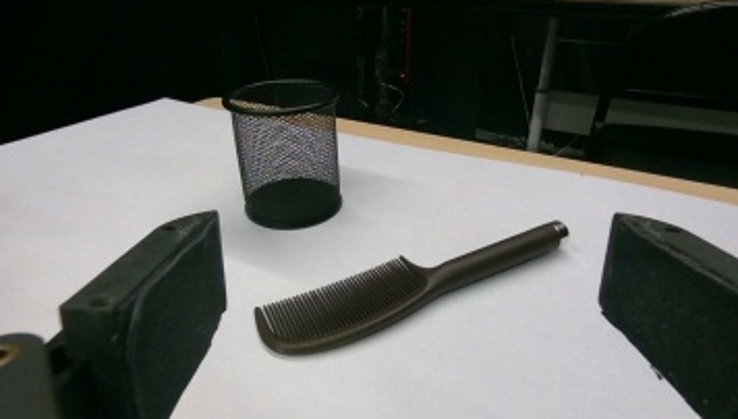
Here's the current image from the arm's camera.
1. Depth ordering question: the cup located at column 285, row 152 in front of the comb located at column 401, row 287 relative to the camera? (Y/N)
N.
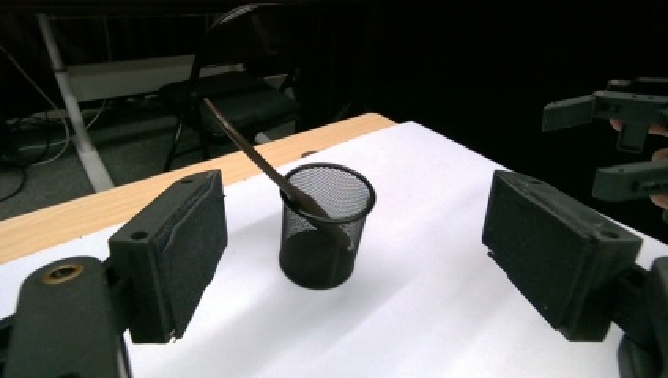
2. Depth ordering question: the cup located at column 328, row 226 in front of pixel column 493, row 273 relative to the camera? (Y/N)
Y.
